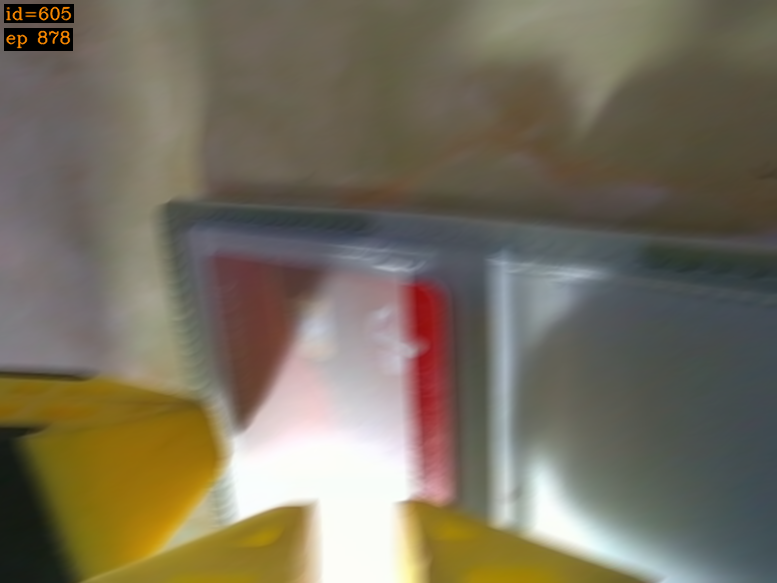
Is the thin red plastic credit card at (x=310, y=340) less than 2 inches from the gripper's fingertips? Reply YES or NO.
YES.
